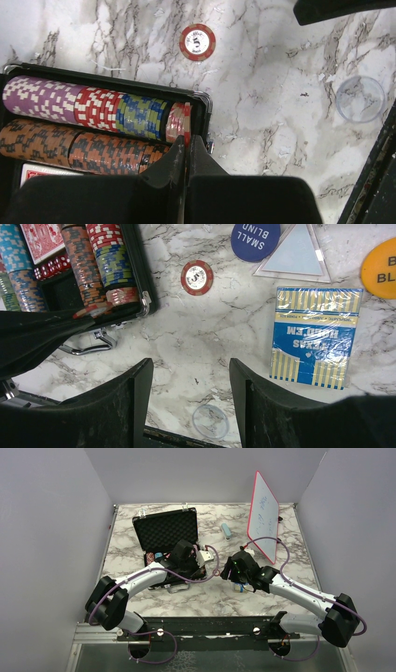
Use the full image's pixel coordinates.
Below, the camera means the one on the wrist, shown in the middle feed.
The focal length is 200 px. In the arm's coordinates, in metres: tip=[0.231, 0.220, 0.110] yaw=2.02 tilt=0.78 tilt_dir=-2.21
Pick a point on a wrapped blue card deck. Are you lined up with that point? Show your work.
Wrapped blue card deck: at (315, 336)
Spot straight below the gripper: (230, 338)
Gap right in the image ≈ 0.084 m
Gap up in the image ≈ 0.012 m
Image right, in the arm's axes = (cos(yaw), sin(yaw)) = (cos(2.02), sin(2.02)) = (-0.434, 0.901)
Image up, in the arm's axes = (-sin(yaw), cos(yaw)) = (-0.901, -0.434)
Move = gap right · image right + gap up · image up = 0.084 · (-0.434, 0.901) + 0.012 · (-0.901, -0.434) = (-0.047, 0.070) m
Target = tip + move = (0.231, 0.220) + (-0.047, 0.070) = (0.184, 0.290) m
Distance to move = √((-0.047)² + 0.070²) = 0.084 m
Lined up (within 0.02 m)? 0.084 ≥ 0.02, so no
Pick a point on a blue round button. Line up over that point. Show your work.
Blue round button: at (255, 239)
Spot straight below the gripper: (230, 338)
Gap right in the image ≈ 0.028 m
Gap up in the image ≈ 0.101 m
Image right, in the arm's axes = (cos(yaw), sin(yaw)) = (cos(2.02), sin(2.02)) = (-0.434, 0.901)
Image up, in the arm's axes = (-sin(yaw), cos(yaw)) = (-0.901, -0.434)
Move = gap right · image right + gap up · image up = 0.028 · (-0.434, 0.901) + 0.101 · (-0.901, -0.434) = (-0.103, -0.019) m
Target = tip + move = (0.231, 0.220) + (-0.103, -0.019) = (0.128, 0.201) m
Distance to move = √((-0.103)² + (-0.019)²) = 0.105 m
Lined up to begin with (within 0.02 m)? 0.105 ≥ 0.02, so no
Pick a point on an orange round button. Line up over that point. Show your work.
Orange round button: at (380, 268)
Spot straight below the gripper: (230, 338)
Gap right in the image ≈ 0.127 m
Gap up in the image ≈ 0.068 m
Image right, in the arm's axes = (cos(yaw), sin(yaw)) = (cos(2.02), sin(2.02)) = (-0.434, 0.901)
Image up, in the arm's axes = (-sin(yaw), cos(yaw)) = (-0.901, -0.434)
Move = gap right · image right + gap up · image up = 0.127 · (-0.434, 0.901) + 0.068 · (-0.901, -0.434) = (-0.116, 0.085) m
Target = tip + move = (0.231, 0.220) + (-0.116, 0.085) = (0.115, 0.305) m
Distance to move = √((-0.116)² + 0.085²) = 0.144 m
Lined up to begin with (within 0.02 m)? 0.144 ≥ 0.02, so no
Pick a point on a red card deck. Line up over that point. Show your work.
Red card deck: at (42, 240)
Spot straight below the gripper: (230, 338)
Gap right in the image ≈ -0.268 m
Gap up in the image ≈ 0.132 m
Image right, in the arm's axes = (cos(yaw), sin(yaw)) = (cos(2.02), sin(2.02)) = (-0.434, 0.901)
Image up, in the arm's axes = (-sin(yaw), cos(yaw)) = (-0.901, -0.434)
Move = gap right · image right + gap up · image up = -0.268 · (-0.434, 0.901) + 0.132 · (-0.901, -0.434) = (-0.003, -0.299) m
Target = tip + move = (0.231, 0.220) + (-0.003, -0.299) = (0.228, -0.079) m
Distance to move = √((-0.003)² + (-0.299)²) = 0.299 m
Lined up to begin with (within 0.02 m)? 0.299 ≥ 0.02, so no
